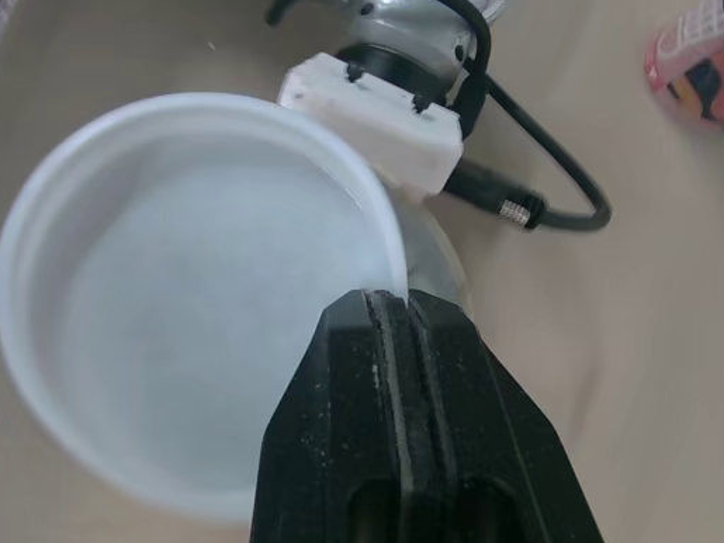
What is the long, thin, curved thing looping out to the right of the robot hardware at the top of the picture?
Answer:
A cable
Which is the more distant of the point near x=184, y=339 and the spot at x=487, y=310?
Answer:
The spot at x=487, y=310
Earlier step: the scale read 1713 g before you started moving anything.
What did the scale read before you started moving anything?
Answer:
1713 g
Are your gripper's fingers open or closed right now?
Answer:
Your gripper's fingers are closed, pinching the rim of the round object.
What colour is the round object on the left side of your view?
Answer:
White
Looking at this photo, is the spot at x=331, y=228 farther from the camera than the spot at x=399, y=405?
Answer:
Yes
